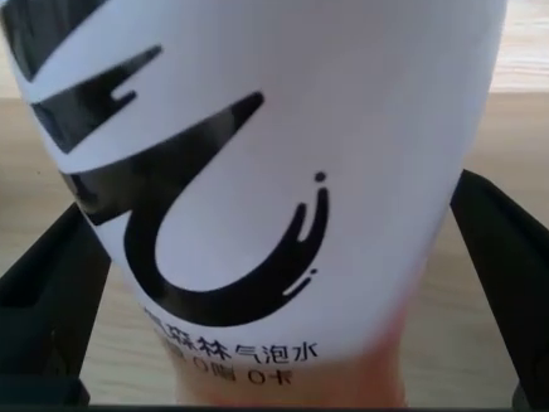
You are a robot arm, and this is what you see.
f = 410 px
In this picture, how far from the camera is the spot at pixel <142, 378>? Answer in a sentence.
Answer:
The camera is 179 mm from the spot at pixel <142, 378>.
how far away is the spot at pixel <136, 334> from the spot at pixel <533, 261>
Tell me briefly.
Answer:
Roughly 171 mm in a straight line.
Distance, the spot at pixel <142, 378> to the spot at pixel <424, 389>? Tell me briefly.
Answer:
Just about 119 mm.
Let me check the distance from the spot at pixel <520, 242> to the spot at pixel <33, 206>. Answer in a sentence.
Answer:
The distance is about 308 mm.
